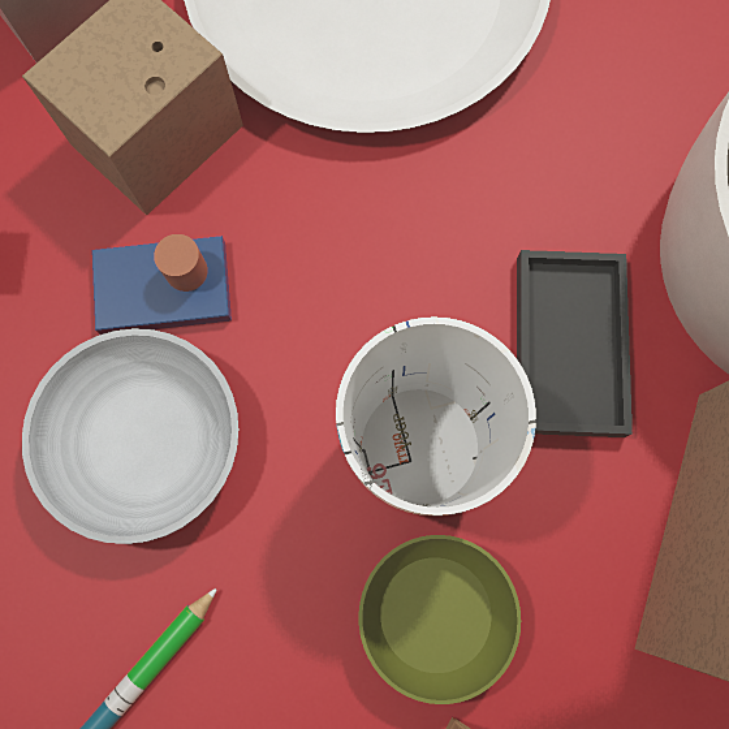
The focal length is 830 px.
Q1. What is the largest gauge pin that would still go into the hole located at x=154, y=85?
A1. approx. 9 mm

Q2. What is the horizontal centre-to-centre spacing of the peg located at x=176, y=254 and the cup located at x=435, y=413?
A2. approx. 137 mm

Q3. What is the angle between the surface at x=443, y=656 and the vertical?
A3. approx. 90 degrees

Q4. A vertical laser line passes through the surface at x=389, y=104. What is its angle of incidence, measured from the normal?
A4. approx. 27 degrees

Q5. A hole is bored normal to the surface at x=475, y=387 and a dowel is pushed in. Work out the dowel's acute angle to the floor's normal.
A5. approx. 85 degrees

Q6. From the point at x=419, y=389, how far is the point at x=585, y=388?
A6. approx. 77 mm

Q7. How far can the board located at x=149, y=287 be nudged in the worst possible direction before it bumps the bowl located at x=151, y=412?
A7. approx. 12 mm

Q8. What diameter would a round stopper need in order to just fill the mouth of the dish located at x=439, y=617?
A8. approx. 64 mm

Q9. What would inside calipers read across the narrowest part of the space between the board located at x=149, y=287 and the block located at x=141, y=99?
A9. approx. 19 mm

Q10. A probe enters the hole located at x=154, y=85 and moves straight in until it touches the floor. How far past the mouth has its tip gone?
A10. approx. 3 mm

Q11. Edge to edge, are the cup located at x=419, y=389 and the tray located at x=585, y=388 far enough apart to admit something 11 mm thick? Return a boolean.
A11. true

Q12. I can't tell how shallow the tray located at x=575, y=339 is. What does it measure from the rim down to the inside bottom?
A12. approx. 8 mm

